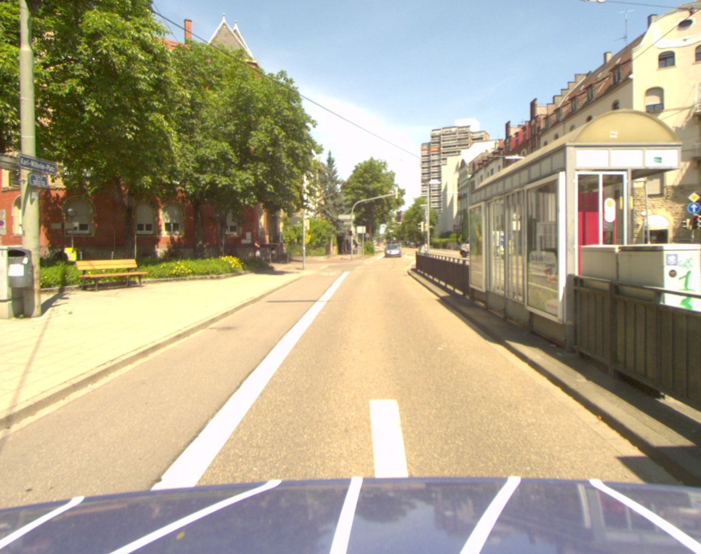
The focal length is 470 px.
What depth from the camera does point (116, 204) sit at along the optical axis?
3374 cm

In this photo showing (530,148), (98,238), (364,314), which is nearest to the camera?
(364,314)

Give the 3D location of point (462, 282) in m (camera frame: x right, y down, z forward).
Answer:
(2.90, 0.11, 11.94)

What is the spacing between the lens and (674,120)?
3617cm

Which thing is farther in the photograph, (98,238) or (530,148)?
(530,148)

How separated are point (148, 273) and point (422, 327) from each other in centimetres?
1097

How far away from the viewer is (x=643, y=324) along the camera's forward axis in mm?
4075

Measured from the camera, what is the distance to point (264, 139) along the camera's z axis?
20.2m

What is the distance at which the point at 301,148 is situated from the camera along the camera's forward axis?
890 inches

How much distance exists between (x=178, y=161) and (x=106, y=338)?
35.9 feet

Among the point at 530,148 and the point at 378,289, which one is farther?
the point at 530,148

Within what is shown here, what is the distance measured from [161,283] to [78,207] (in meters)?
20.9

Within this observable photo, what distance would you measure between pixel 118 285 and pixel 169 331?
700 centimetres

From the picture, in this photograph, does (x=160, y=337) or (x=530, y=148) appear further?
(x=530, y=148)

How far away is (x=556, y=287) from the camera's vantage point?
5806 millimetres

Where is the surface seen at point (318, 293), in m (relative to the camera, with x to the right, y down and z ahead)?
(-1.06, 0.51, 15.65)

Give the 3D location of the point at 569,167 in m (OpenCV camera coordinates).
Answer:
(2.64, -1.31, 5.45)

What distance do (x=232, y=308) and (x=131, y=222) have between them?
23.5m

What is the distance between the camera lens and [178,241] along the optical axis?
36.6 meters

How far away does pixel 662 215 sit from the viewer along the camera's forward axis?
3719cm

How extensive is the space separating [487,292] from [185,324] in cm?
607

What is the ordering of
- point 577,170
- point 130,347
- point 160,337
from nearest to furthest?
point 577,170 → point 130,347 → point 160,337

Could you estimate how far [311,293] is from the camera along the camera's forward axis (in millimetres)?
15593
